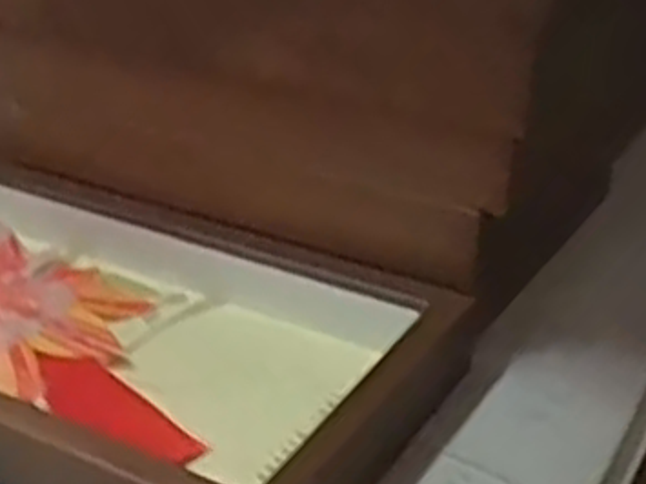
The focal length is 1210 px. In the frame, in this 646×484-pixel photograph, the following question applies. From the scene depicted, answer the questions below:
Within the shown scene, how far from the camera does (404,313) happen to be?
2.037 feet

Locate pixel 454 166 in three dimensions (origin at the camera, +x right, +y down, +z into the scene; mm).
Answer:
(59, -34, 583)

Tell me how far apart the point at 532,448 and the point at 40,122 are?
0.340m

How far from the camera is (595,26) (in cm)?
63.9

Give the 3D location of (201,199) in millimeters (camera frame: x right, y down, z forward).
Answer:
(-68, -24, 680)

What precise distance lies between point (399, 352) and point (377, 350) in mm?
53

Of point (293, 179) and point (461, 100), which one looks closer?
point (461, 100)

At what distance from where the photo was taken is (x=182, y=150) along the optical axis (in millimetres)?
668

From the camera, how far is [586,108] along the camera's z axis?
26.93 inches

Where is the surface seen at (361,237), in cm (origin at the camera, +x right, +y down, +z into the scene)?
(1.9, -0.2, 63.7)

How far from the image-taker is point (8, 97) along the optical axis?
72.7cm

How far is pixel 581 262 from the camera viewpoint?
2.450 feet

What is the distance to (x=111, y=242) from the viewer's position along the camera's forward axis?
70.1cm

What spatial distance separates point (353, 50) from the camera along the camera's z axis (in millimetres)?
571

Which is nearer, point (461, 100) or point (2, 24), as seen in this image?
point (461, 100)

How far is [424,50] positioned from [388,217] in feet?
0.340

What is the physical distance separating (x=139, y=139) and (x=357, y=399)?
0.676 ft

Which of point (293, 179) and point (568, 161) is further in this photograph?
point (568, 161)

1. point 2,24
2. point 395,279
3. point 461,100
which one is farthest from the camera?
point 2,24

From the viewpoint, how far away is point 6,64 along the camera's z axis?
71.4 centimetres

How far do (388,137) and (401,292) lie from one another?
0.261 ft

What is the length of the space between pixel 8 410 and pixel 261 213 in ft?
0.636

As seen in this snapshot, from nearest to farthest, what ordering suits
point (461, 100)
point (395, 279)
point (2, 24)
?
point (461, 100) → point (395, 279) → point (2, 24)
